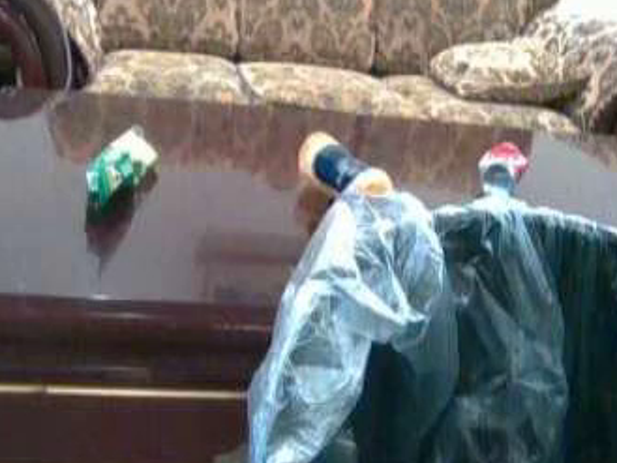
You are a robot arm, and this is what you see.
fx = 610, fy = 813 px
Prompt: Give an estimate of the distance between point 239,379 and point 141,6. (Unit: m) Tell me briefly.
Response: Roughly 1.768 metres in a straight line.

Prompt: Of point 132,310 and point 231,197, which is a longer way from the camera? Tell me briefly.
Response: Point 231,197 is farther.

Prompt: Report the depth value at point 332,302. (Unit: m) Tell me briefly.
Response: Close to 0.208 metres.

